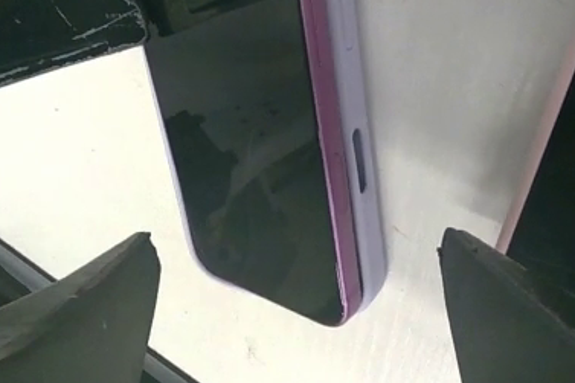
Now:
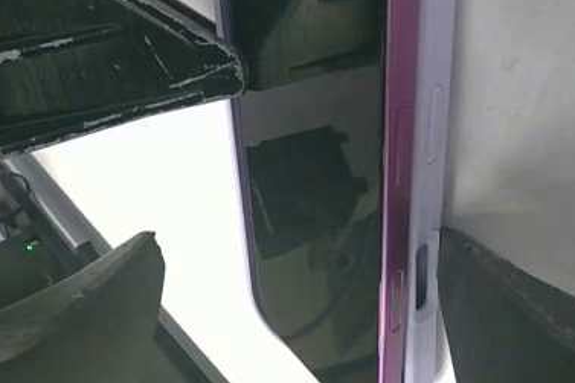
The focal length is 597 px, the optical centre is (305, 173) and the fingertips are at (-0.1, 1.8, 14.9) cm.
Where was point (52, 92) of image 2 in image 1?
out of view
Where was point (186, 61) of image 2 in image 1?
[88, 12]
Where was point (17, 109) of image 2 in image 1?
out of view
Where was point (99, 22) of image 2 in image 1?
out of view
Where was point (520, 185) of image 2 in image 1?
[419, 59]
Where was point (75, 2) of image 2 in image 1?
out of view
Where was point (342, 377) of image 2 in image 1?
[291, 291]
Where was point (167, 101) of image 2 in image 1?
[73, 52]
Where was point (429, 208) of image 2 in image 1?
[355, 94]
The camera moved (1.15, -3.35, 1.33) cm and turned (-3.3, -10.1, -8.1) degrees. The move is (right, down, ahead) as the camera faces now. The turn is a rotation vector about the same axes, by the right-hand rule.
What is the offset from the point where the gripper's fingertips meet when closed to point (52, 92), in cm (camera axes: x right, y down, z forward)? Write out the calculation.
Match in image 1: out of view, so can't triangulate
Depth by eye ≈ 15.3 cm
Right of the camera = (x - centre x) · depth / focal length = (52 - 305) · 15.3 / 597 = -6.5 cm
Down from the camera = (y - centre y) · depth / focal length = (92 - 173) · 15.3 / 597 = -2.1 cm
Offset = (right, down, depth) - fingertips = (-6.5, -2.1, 15.3) - (-0.1, 1.8, 14.9) = (-6.4, -3.9, 0.4) cm
Between the fingers? no
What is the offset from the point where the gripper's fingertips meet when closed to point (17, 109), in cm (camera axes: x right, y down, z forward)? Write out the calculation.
Match in image 1: out of view, so can't triangulate
Depth by eye ≈ 15.3 cm
Right of the camera = (x - centre x) · depth / focal length = (17 - 305) · 15.3 / 597 = -7.4 cm
Down from the camera = (y - centre y) · depth / focal length = (109 - 173) · 15.3 / 597 = -1.6 cm
Offset = (right, down, depth) - fingertips = (-7.4, -1.6, 15.3) - (-0.1, 1.8, 14.9) = (-7.3, -3.4, 0.4) cm
Between the fingers? no
